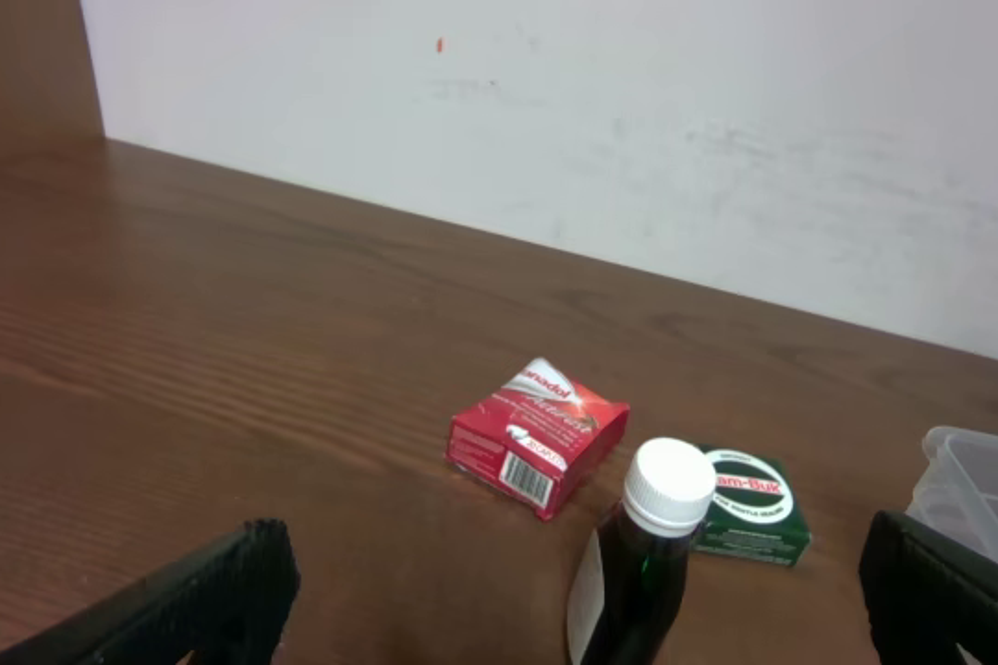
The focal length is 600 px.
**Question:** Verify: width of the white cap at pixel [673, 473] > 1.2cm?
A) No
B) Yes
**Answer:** B) Yes

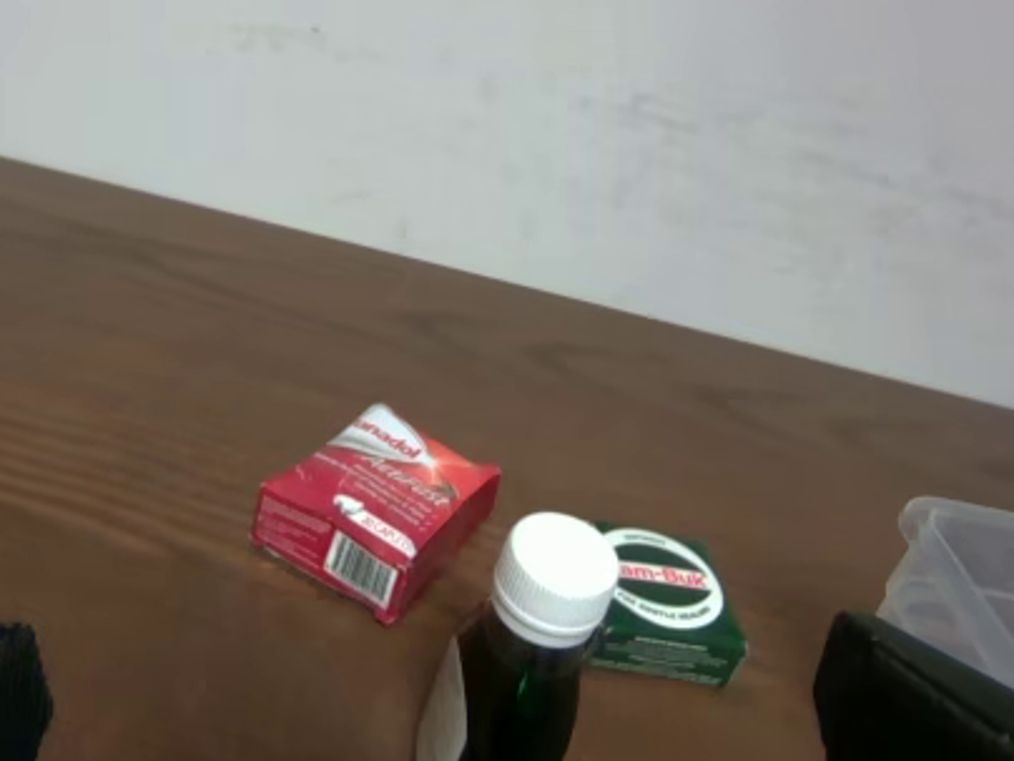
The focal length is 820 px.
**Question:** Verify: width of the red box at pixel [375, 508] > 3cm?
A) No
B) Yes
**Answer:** B) Yes

